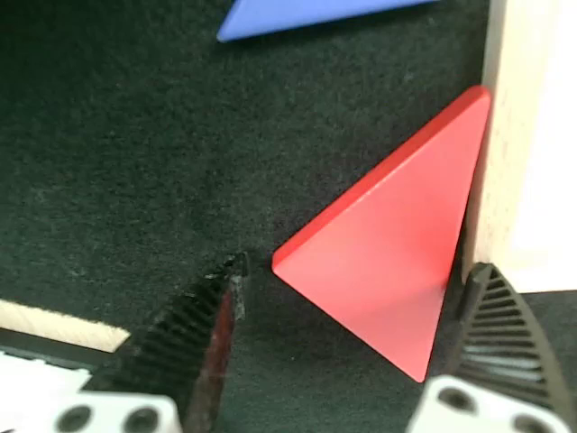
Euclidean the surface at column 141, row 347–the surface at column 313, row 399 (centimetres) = 7.8
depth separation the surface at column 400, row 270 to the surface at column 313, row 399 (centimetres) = 3.1
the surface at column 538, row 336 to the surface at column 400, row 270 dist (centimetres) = 3.6
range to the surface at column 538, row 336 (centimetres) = 8.4
